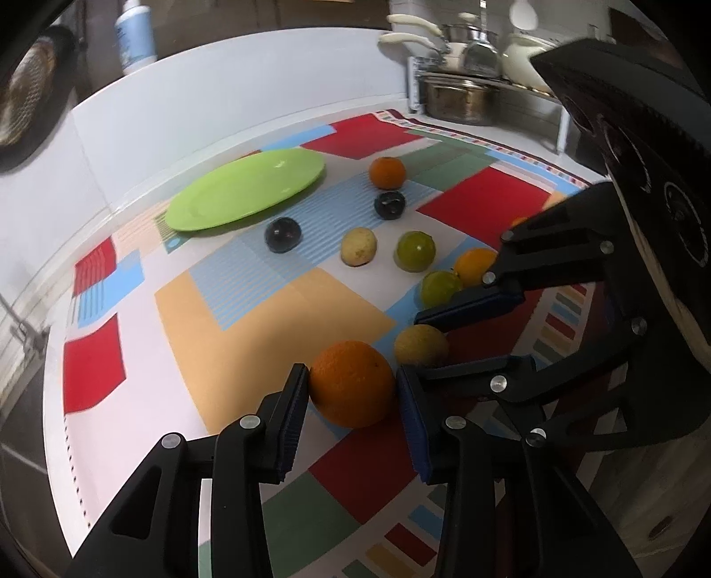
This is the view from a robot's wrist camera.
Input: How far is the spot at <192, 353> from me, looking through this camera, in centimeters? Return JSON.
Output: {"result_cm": 16.2}
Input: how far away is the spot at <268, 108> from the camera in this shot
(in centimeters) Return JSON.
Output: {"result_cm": 38.6}
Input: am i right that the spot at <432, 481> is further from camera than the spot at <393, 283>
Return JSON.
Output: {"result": false}
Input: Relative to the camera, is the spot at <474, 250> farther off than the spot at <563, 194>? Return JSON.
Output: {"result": false}
